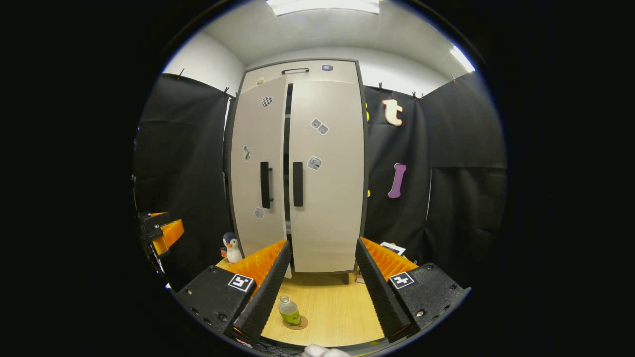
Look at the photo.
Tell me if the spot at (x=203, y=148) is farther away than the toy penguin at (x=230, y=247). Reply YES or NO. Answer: YES
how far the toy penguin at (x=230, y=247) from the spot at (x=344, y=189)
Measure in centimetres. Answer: Straight line: 71 centimeters.
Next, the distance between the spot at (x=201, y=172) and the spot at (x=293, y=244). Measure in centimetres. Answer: Looks like 95 centimeters.
